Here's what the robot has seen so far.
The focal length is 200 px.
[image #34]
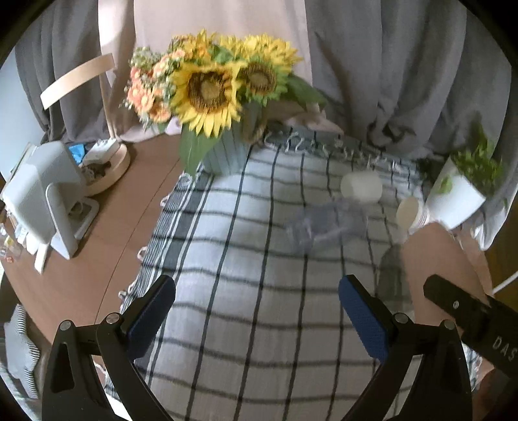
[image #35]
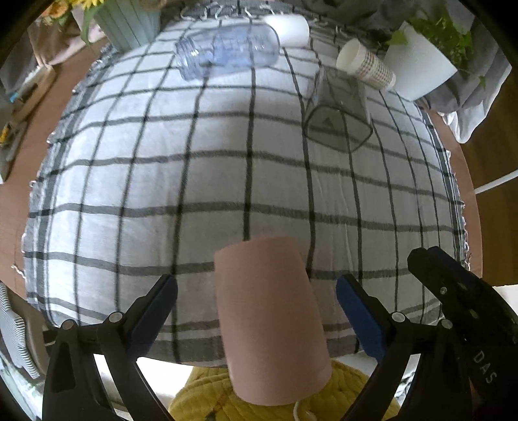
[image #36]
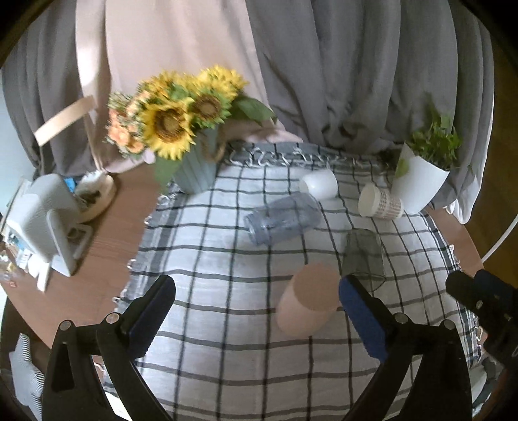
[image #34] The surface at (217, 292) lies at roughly 25.6 cm from the camera.
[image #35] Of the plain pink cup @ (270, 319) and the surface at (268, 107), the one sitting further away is the surface at (268, 107).
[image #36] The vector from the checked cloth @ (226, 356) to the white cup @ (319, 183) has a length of 35.0 cm.
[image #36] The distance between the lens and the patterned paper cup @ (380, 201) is 34.9 cm.
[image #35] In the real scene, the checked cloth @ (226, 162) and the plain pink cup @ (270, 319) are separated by 14.1 cm, point to point.
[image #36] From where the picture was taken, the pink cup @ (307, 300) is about 17.9 cm away.
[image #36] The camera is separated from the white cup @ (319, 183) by 38.6 cm.
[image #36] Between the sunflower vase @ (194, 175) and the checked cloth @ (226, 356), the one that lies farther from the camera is the sunflower vase.
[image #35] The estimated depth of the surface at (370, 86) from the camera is 25.3 cm.
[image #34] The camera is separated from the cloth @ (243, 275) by 27.2 cm.
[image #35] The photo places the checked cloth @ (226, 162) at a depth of 18.3 cm.
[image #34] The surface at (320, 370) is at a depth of 19.4 cm.
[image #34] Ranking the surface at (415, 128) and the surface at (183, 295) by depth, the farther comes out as the surface at (415, 128).
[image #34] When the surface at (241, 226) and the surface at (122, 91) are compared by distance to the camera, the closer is the surface at (241, 226).
